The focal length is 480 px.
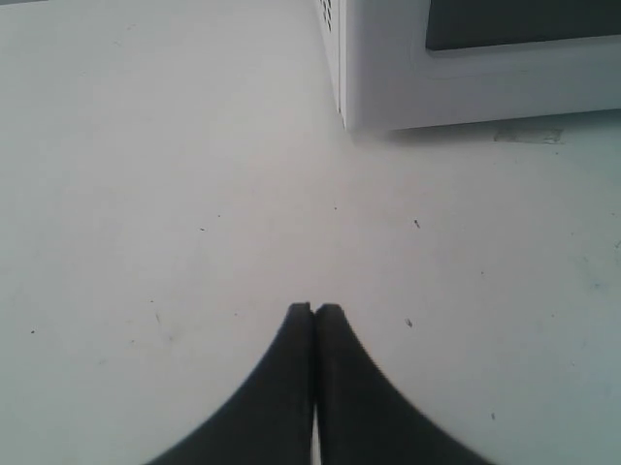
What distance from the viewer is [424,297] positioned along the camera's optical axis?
10.42 inches

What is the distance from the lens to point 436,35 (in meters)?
0.305

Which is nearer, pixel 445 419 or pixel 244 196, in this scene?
pixel 445 419

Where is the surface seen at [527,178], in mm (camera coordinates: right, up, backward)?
(153, 23, -336)

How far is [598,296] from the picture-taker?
0.260 metres

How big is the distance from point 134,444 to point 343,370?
0.562ft

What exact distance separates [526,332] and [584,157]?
17.1 cm

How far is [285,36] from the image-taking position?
523mm

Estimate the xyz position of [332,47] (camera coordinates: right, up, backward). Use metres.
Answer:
(0.018, 0.124, -0.365)

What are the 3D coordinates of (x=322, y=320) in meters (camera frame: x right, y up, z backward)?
(0.003, -0.024, -0.106)

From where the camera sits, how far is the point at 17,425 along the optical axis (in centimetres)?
22.3

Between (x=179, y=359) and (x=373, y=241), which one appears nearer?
(x=179, y=359)

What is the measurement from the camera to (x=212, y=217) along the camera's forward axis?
320mm

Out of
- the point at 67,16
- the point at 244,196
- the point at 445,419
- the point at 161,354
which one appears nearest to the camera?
the point at 445,419

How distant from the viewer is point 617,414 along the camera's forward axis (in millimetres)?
213

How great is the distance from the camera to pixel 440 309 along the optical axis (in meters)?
0.258

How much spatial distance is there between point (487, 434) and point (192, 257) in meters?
0.185

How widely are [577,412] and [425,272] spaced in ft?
0.320

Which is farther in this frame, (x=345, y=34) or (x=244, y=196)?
(x=244, y=196)

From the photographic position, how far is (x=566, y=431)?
0.209 m

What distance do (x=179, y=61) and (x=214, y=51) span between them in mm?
39

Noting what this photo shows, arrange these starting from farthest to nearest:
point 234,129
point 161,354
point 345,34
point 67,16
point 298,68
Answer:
point 67,16
point 298,68
point 234,129
point 345,34
point 161,354

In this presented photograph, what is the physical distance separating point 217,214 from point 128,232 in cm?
5.8
